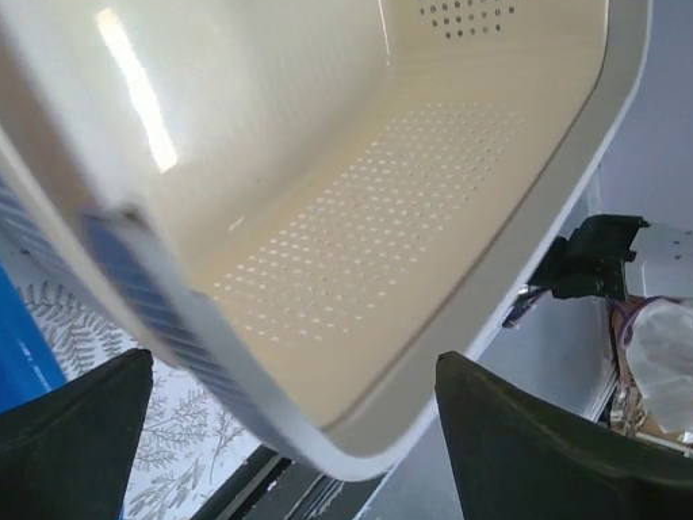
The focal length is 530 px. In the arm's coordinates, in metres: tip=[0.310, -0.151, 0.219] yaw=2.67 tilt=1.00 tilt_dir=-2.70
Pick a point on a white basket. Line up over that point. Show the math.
White basket: pixel (317, 163)
Spot straight below the gripper: (45, 284)
Gap right in the image ≈ 0.186 m
Gap up in the image ≈ 0.078 m
Image right, in the arm's axes = (cos(yaw), sin(yaw)) = (cos(2.67), sin(2.67)) = (-0.891, 0.454)
Image up, in the arm's axes = (-sin(yaw), cos(yaw)) = (-0.454, -0.891)
Move = gap right * image right + gap up * image up = 0.186 * (-0.891, 0.454) + 0.078 * (-0.454, -0.891) = (-0.201, 0.015) m
Target = tip + move = (0.310, -0.151) + (-0.201, 0.015) = (0.109, -0.136) m
Length of the move = sqrt((-0.201)^2 + 0.015^2) = 0.202 m
Lined up before moving (within 0.02 m)? 0.202 >= 0.02, so no
